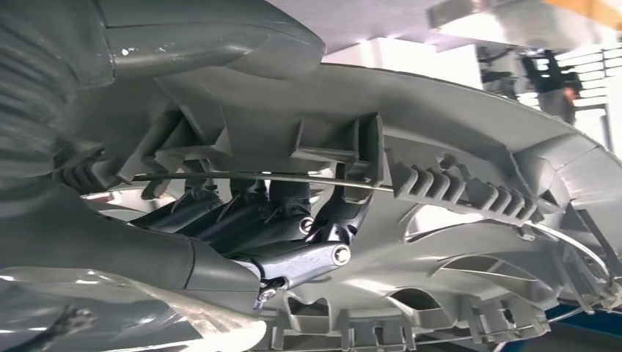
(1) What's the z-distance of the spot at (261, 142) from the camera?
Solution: 12.3 centimetres
